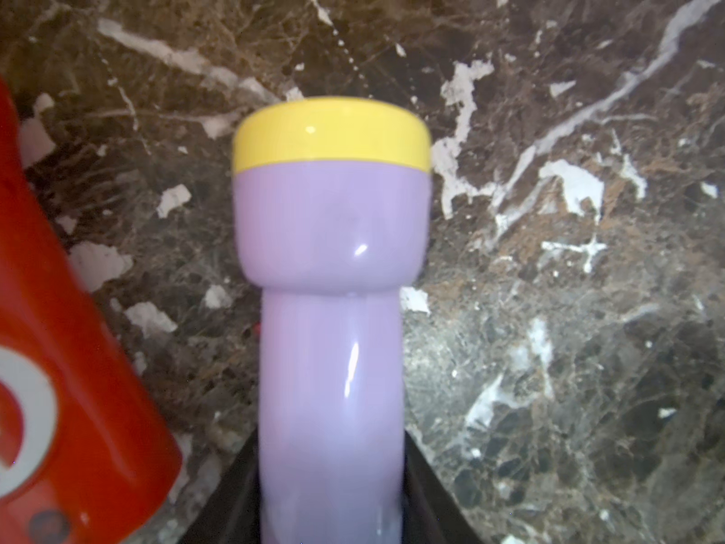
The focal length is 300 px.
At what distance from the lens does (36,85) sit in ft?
0.250

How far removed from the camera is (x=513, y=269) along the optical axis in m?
0.110

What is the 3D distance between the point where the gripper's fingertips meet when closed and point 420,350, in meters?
0.039

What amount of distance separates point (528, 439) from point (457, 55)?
0.125 meters

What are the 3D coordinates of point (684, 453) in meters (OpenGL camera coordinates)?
(0.121, -0.064, -0.130)

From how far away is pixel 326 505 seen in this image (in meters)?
0.068

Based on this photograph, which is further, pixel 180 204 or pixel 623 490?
pixel 623 490

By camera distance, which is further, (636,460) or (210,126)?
(636,460)

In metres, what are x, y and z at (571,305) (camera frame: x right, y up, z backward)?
(0.073, -0.011, -0.116)

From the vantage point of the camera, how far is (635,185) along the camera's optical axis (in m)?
0.120

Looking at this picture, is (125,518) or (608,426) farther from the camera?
(608,426)

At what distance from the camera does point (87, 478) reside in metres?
0.059

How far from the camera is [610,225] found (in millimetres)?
118

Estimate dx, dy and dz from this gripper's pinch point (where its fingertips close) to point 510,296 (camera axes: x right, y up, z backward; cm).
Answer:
(6.0, 4.2, -1.6)

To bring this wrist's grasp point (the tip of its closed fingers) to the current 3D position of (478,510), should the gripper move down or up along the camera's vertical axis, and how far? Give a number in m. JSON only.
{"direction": "down", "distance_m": 0.028}

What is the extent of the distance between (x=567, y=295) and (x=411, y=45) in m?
0.096

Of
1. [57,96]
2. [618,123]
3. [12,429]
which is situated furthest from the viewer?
[618,123]

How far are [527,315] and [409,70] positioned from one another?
8.6 centimetres

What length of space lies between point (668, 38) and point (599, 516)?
164mm

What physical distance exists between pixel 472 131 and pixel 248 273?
0.085 m

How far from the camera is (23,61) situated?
75mm

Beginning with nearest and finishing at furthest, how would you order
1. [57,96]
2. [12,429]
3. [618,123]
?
[12,429], [57,96], [618,123]

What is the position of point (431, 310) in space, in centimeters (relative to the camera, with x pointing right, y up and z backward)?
(2.2, -1.2, -10.4)

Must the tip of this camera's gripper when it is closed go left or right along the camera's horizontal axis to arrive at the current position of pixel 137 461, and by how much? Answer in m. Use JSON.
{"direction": "left", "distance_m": 0.044}

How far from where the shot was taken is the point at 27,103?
0.076 meters

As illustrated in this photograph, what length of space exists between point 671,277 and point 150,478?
0.588ft

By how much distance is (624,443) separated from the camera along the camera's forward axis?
0.124 m
